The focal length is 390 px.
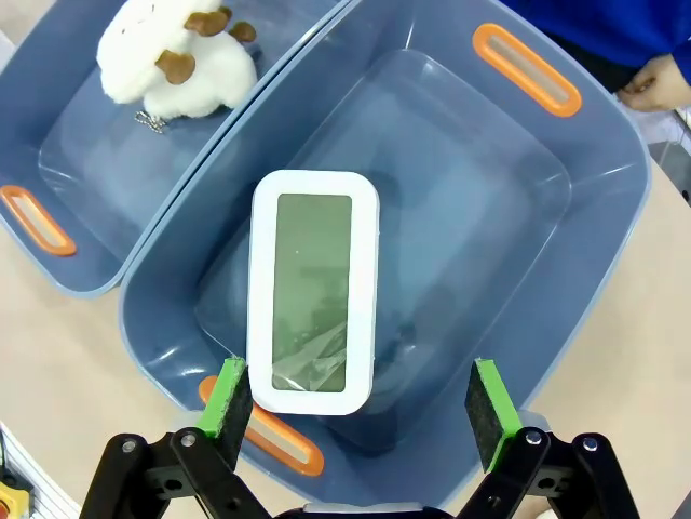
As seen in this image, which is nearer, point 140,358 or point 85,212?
point 140,358

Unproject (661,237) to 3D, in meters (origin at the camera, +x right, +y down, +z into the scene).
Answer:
(0.287, -0.028, 0.275)

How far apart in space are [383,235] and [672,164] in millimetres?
1010

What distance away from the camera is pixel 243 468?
26.6 centimetres

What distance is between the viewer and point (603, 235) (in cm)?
19.9

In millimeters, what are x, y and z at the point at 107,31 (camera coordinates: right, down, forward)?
(-152, -150, 183)

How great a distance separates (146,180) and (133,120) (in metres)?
0.053

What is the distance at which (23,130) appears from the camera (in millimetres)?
224

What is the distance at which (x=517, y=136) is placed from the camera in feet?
0.858

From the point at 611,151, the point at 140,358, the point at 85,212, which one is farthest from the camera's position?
the point at 85,212

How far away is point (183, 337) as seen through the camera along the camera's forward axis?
22.4cm

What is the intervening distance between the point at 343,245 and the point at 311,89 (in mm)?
93

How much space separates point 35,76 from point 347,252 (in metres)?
0.276

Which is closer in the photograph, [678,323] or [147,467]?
[147,467]

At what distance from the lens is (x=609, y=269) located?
176 mm

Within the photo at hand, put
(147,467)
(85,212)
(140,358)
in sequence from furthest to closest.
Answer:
(85,212), (140,358), (147,467)

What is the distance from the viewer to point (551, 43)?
7.10 inches

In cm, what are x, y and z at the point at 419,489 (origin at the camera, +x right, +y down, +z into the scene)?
(4.1, 12.5, 19.4)

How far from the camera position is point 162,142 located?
25.7 centimetres

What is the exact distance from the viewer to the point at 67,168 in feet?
0.839

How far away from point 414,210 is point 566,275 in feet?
0.358

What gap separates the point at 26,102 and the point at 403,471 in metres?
0.384

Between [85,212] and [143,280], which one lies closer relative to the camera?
[143,280]
